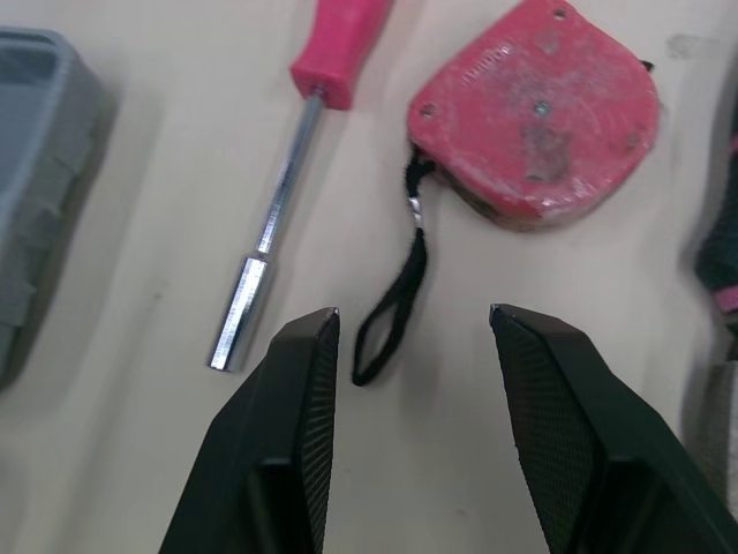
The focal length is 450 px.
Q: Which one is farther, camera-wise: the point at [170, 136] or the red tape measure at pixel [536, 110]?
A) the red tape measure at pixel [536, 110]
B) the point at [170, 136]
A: B
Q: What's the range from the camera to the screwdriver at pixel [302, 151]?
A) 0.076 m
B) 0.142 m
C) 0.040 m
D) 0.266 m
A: B
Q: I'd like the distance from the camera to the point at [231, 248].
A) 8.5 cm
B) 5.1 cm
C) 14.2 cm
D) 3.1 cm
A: C
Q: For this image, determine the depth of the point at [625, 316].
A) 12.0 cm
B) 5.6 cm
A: A
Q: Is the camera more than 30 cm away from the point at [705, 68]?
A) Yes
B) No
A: B
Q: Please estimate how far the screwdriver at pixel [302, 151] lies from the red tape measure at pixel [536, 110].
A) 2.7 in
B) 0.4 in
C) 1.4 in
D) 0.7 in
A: A
